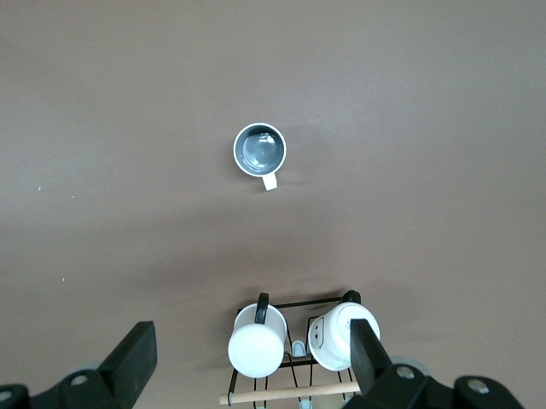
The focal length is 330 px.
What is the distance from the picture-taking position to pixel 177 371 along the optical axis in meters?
0.677

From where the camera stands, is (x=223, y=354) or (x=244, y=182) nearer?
(x=244, y=182)

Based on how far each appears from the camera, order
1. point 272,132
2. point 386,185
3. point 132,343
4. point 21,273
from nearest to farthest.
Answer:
point 132,343 < point 272,132 < point 386,185 < point 21,273

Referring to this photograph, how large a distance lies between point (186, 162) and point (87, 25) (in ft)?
0.956

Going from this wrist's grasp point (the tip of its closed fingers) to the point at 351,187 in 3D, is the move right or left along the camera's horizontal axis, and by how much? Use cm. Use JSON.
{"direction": "right", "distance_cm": 15.0}

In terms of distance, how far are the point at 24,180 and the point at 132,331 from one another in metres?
0.647

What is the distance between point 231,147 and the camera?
0.603 m

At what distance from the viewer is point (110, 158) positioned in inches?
24.09

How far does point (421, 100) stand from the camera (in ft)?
1.901

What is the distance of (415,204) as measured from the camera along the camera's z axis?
609mm

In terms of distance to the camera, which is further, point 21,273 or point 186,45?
point 21,273

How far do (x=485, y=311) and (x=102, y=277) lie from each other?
0.753 meters

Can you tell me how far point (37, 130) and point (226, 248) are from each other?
1.353ft

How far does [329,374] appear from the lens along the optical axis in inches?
24.86

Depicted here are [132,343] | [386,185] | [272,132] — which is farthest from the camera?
[386,185]

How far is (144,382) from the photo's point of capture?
0.135 meters

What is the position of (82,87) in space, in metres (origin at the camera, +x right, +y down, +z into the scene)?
(-0.349, -0.215, 0.592)

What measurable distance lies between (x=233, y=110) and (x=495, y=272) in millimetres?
579

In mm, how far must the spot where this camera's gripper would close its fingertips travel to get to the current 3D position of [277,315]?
422

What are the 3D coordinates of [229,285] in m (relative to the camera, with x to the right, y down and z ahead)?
(-0.088, 0.155, 0.645)

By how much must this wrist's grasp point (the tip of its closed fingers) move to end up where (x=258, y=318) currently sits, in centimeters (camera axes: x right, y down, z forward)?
(-1.6, 11.7, 35.4)

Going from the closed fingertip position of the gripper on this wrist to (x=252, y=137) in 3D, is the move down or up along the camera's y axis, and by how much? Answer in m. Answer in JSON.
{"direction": "up", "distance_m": 0.182}

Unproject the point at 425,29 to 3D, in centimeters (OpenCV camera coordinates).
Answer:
(25.7, -30.3, 56.0)

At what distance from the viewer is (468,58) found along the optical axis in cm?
56.6

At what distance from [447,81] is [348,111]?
17.9cm

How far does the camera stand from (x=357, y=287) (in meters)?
0.638

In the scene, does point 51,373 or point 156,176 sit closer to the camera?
point 156,176
